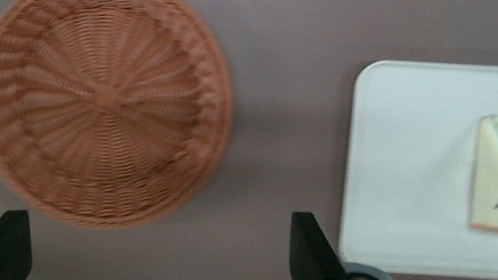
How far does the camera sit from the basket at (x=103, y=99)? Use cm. Around 53.3 cm.
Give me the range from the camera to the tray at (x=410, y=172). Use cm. 54.3 cm, roughly.
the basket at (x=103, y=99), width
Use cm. Somewhere near 29.1 cm.
